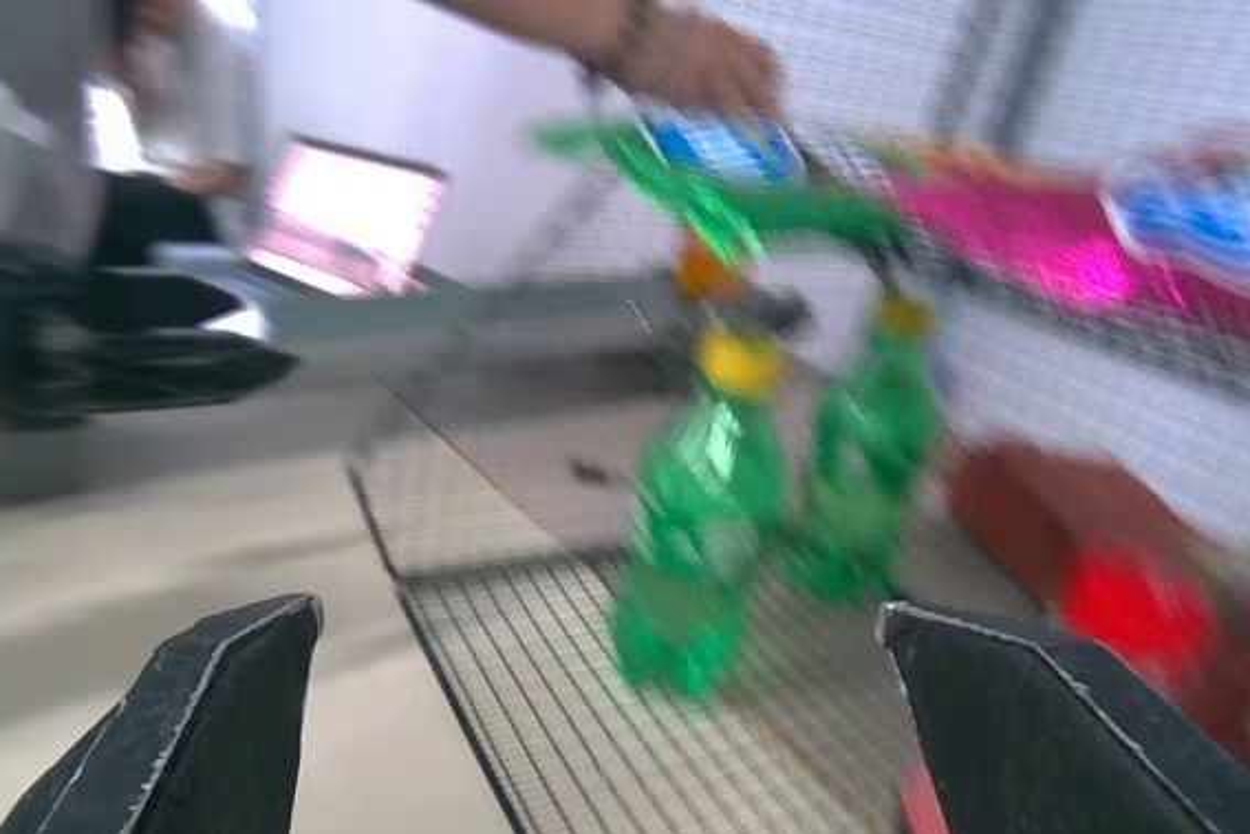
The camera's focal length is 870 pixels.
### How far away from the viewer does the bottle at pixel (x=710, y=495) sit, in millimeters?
Roughly 320 millimeters.

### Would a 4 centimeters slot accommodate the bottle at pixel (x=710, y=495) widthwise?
No.

